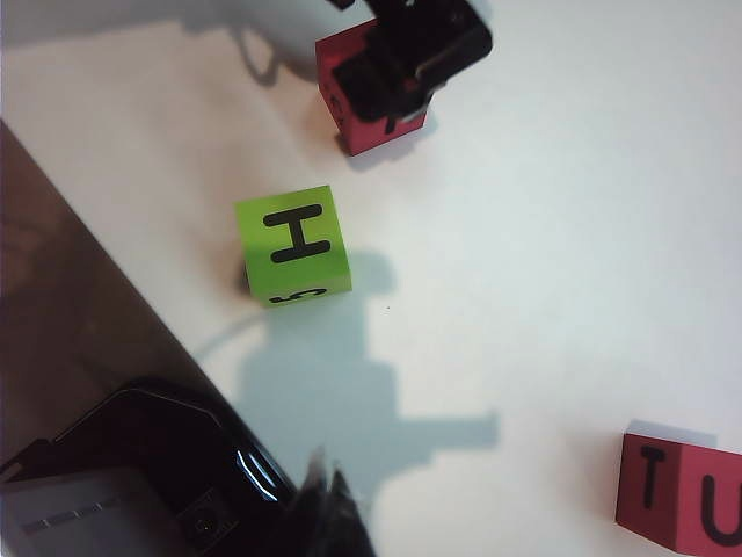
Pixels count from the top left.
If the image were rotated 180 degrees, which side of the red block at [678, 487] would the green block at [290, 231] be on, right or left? right
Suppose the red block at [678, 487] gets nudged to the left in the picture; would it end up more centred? yes
